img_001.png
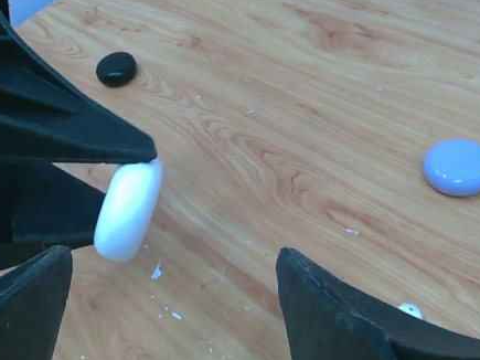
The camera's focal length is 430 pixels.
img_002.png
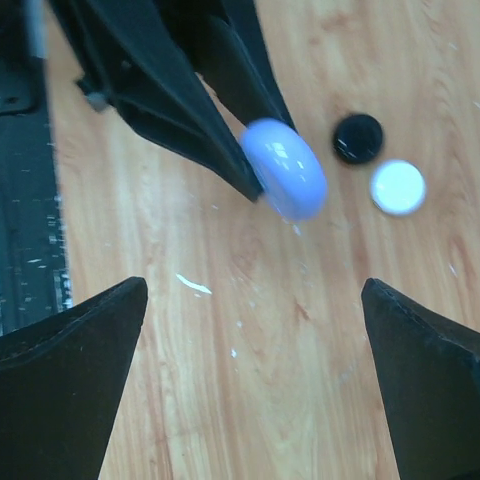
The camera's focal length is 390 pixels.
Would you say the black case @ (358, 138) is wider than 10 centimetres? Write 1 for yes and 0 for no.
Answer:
0
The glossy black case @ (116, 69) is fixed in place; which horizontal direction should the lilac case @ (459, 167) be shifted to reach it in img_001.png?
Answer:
Left.
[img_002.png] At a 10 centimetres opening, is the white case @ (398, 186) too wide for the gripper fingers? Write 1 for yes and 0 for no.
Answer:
0
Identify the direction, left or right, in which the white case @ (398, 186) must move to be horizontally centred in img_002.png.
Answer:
Left.
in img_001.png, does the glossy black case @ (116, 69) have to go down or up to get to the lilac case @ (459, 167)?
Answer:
Down.
